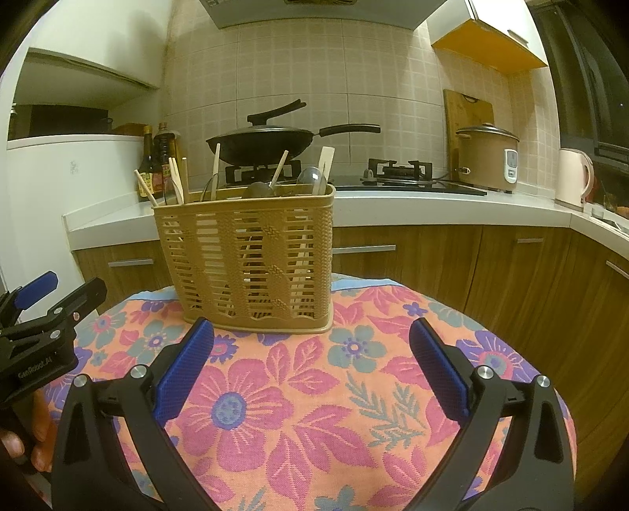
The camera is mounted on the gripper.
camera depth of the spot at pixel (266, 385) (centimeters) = 19
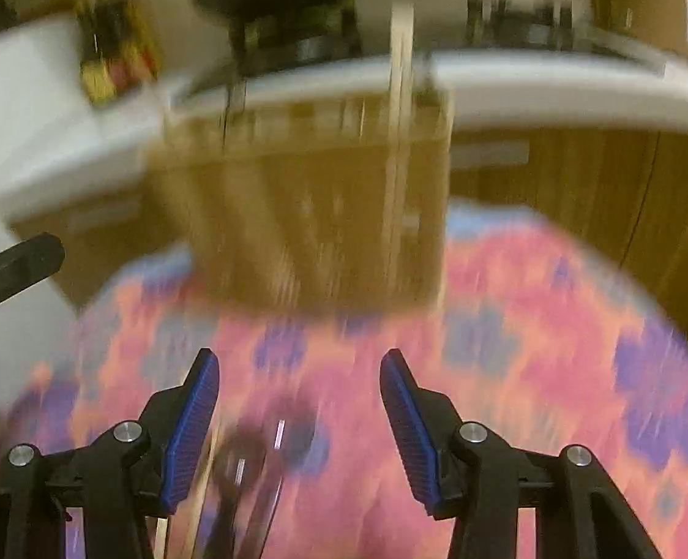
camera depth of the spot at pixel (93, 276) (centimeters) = 53
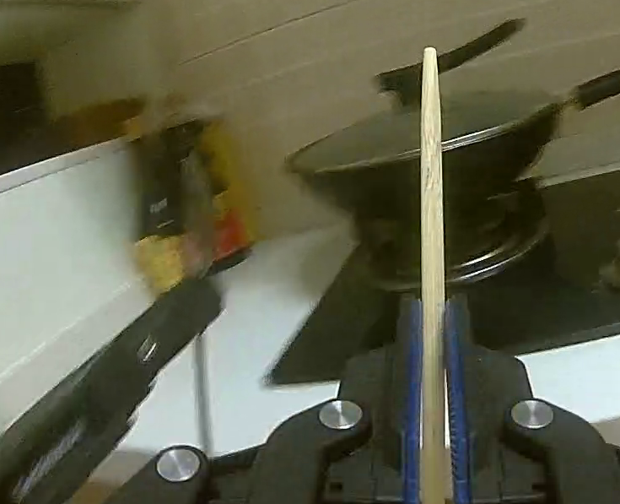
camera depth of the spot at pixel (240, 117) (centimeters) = 91
